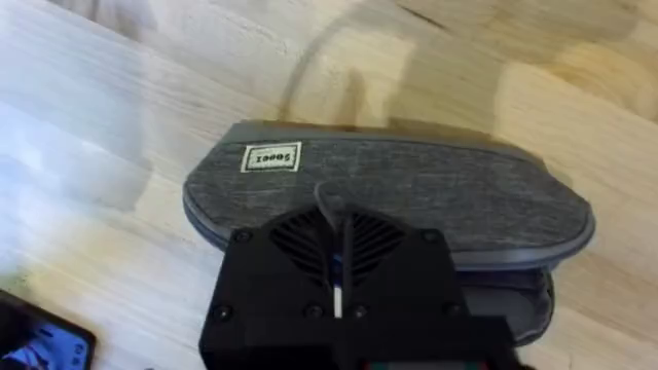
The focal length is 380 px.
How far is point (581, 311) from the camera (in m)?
0.280
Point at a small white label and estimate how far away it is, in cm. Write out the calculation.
Position in the image: (270, 157)
Endpoints: (243, 157), (299, 156)
Size in the image = sqrt((299 - 243)^2 + (157 - 156)^2) = 56 px
Physical size: about 3.4 cm
Depth = focal length * physical size / size in the image = 380 * 3.4 / 56 = 23.1 cm
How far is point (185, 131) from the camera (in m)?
0.282
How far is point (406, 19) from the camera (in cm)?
23.2
